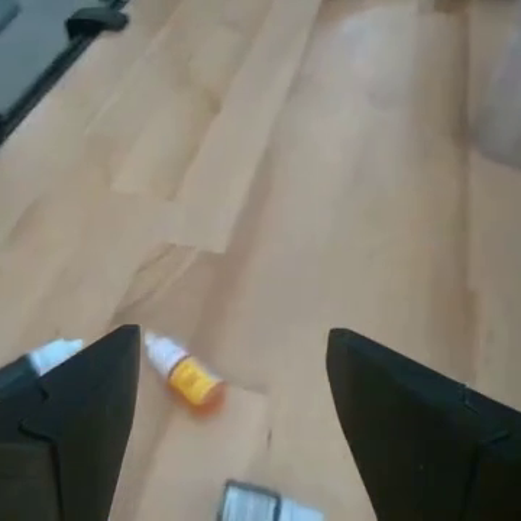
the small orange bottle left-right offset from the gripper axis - left: 0.013 meters
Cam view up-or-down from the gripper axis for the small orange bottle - down
